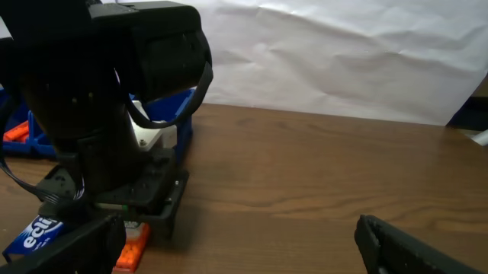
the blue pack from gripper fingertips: 10 inches
